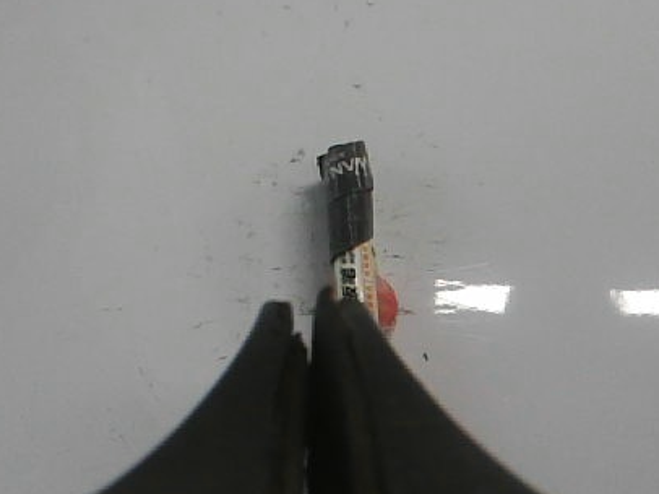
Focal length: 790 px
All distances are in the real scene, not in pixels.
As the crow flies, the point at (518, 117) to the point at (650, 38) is 66 millimetres.
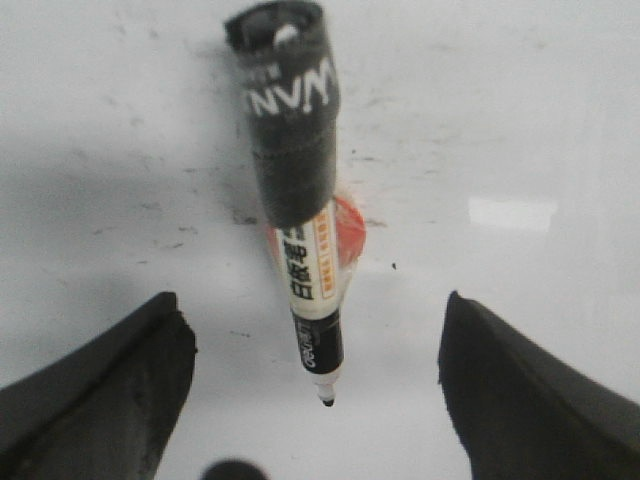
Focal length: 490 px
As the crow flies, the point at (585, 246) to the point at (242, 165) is 107 millimetres.
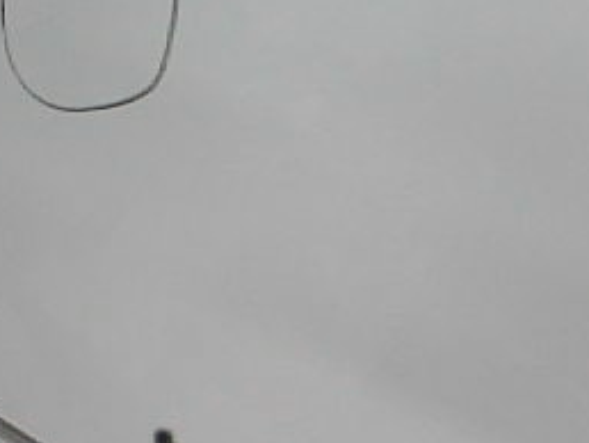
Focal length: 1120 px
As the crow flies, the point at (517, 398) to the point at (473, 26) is 129 millimetres.
